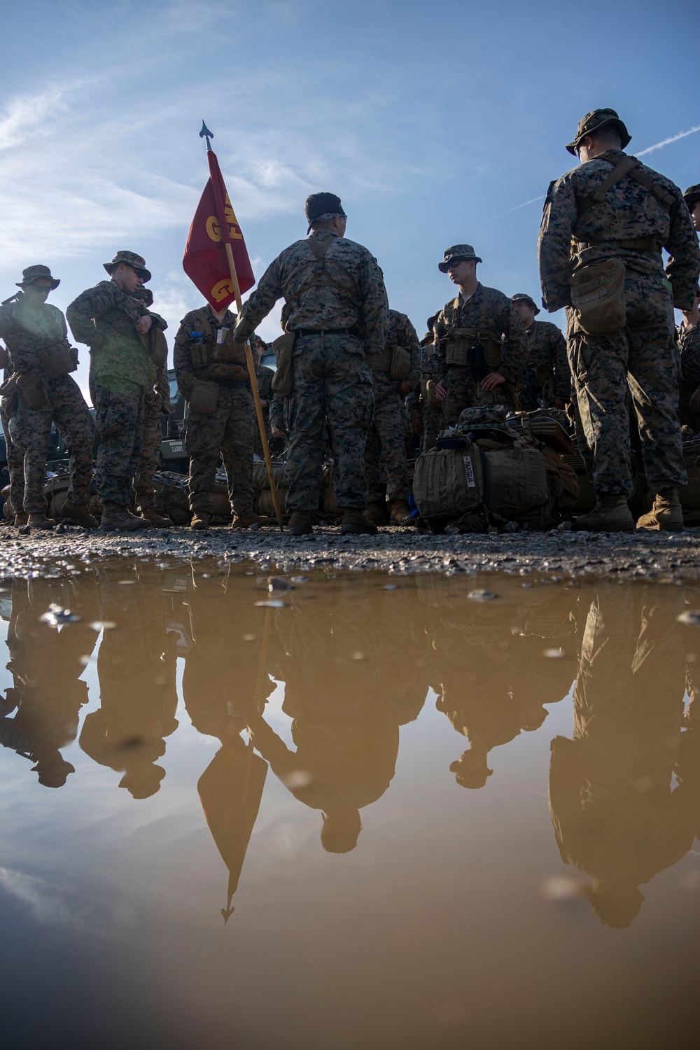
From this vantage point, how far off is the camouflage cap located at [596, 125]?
Estimated at 370.1 centimetres.
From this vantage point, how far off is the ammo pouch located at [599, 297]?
Estimated at 352.7 centimetres.
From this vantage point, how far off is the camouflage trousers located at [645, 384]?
Estimated at 372.1 centimetres.
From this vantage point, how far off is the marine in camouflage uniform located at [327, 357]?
Estimated at 428.5 centimetres.
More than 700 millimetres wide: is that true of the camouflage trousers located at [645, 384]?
no
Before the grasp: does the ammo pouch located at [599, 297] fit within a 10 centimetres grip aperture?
no
